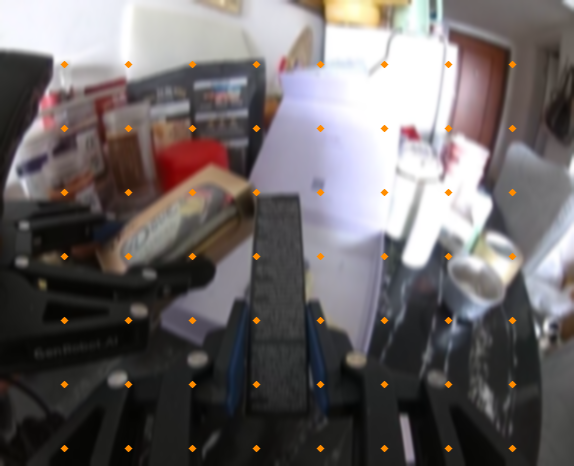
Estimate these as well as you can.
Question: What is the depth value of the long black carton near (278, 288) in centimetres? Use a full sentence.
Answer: The range from the camera to the long black carton near (278, 288) is 11.8 cm.

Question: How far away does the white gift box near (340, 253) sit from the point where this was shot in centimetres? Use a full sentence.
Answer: The camera is separated from the white gift box near (340, 253) by 40.4 cm.

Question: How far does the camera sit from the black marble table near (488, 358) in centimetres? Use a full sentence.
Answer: Measured from the camera, the black marble table near (488, 358) is 24.6 cm away.

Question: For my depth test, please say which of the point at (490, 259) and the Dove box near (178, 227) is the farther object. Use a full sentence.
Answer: In this photo, of the point at (490, 259) and the Dove box near (178, 227), the more distant one is the point at (490, 259).

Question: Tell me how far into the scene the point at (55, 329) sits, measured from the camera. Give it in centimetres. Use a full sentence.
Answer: Relative to the camera, the point at (55, 329) sits at a depth of 5.7 cm.

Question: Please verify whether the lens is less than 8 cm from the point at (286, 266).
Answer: No

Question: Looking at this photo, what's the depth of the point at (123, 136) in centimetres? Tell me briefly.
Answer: The point at (123, 136) sits 24.2 cm from the camera.

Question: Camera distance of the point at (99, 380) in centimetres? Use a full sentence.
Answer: The point at (99, 380) lies at roughly 20.6 cm from the camera.

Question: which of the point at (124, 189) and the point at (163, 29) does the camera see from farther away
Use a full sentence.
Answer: Depth comparison of the point at (124, 189) and the point at (163, 29): the farther is the point at (163, 29).

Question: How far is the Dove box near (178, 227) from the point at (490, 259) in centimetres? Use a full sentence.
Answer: Between the Dove box near (178, 227) and the point at (490, 259), the distance is 45.4 cm.

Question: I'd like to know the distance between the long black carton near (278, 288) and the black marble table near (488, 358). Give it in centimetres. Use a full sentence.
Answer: The distance of the long black carton near (278, 288) from the black marble table near (488, 358) is about 32.5 cm.

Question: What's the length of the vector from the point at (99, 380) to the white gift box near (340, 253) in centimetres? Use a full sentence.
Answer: Measured point to point, the point at (99, 380) and the white gift box near (340, 253) are 36.8 cm apart.

